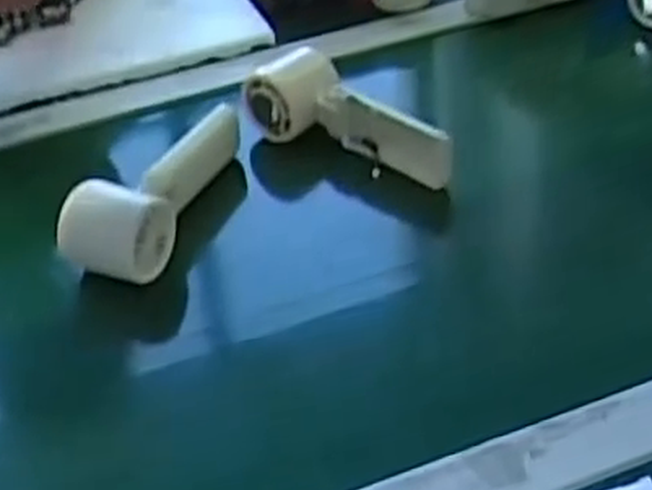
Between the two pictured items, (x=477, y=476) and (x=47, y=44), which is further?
(x=47, y=44)

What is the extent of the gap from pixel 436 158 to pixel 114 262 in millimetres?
224

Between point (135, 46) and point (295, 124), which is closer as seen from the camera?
point (295, 124)

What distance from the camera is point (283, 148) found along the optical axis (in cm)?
74.2

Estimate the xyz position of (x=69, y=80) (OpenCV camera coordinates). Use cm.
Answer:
(-21.2, -13.6, 79.7)

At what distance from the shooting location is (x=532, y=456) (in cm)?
48.9

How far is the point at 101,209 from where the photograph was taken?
0.590m

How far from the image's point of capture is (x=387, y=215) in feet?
2.432

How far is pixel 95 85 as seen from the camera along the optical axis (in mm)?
798

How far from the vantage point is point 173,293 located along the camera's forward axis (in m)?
0.654

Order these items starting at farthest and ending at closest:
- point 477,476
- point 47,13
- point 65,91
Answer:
point 47,13, point 65,91, point 477,476

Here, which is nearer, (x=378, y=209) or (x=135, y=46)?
(x=378, y=209)

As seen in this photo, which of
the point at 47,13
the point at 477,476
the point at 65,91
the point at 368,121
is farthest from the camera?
the point at 47,13

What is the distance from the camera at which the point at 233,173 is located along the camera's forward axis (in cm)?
72.6

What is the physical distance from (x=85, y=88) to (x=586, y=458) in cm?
50.9

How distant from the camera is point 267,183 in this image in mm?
757

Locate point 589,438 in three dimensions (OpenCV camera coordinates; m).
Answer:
(0.132, 0.097, 0.492)

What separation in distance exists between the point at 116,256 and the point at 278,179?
196mm

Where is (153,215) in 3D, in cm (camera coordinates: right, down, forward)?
(-10.8, -1.8, 60.5)

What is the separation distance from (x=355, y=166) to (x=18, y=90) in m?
0.292

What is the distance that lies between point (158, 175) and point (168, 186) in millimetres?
10

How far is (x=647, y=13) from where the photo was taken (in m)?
0.820
